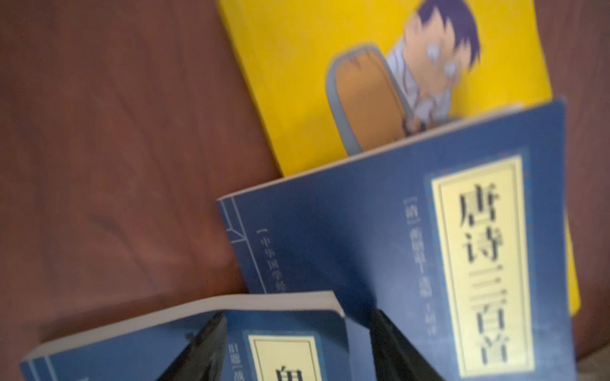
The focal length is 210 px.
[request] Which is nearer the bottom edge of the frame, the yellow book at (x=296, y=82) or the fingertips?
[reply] The fingertips.
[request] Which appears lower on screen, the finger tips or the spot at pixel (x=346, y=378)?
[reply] The spot at pixel (x=346, y=378).
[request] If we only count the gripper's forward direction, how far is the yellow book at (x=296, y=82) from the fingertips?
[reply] 4.3 centimeters.
